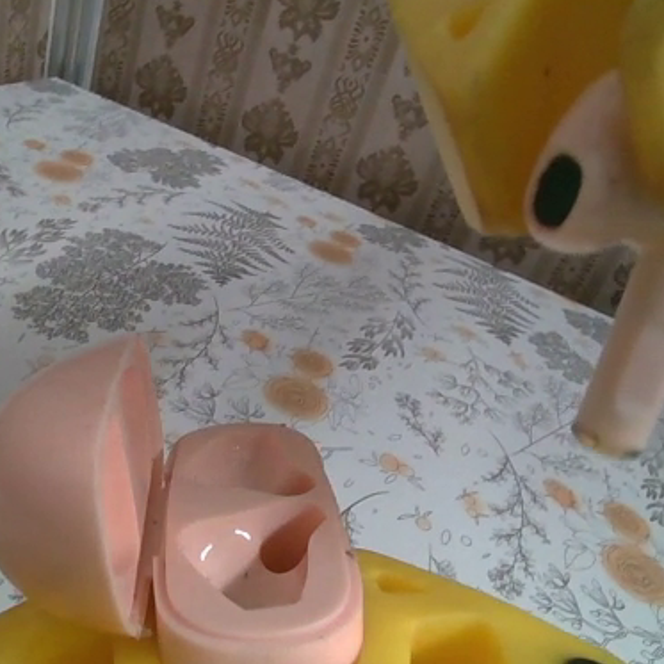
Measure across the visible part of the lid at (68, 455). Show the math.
Real size ≈ 2.7 cm
Edges: (60, 616), (73, 358)
Size in the image = √((73 − 60)² + (616 − 358)²) = 258 px
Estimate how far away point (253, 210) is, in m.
0.62
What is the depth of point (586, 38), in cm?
6.5
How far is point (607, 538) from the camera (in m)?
0.38
